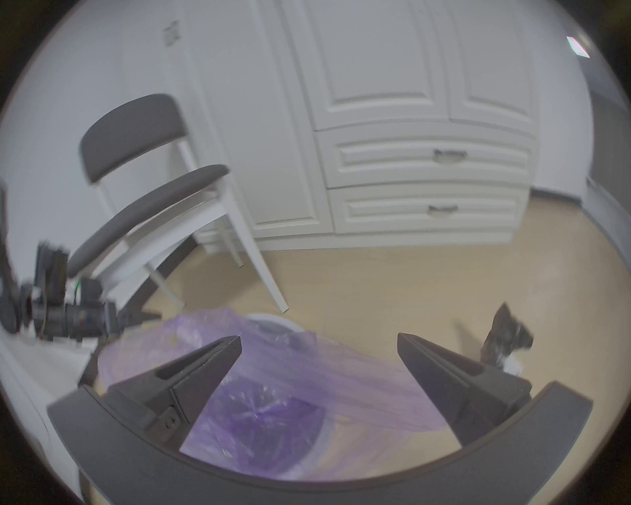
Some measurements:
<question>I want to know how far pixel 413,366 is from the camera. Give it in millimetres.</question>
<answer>71mm.</answer>
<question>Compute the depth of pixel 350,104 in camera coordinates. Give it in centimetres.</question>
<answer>36.9cm.</answer>
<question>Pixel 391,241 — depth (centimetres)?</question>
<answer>63.9cm.</answer>
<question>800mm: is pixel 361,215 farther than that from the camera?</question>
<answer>No.</answer>
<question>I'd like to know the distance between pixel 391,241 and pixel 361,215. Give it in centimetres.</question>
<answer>16.9cm.</answer>
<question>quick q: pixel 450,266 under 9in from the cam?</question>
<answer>No.</answer>
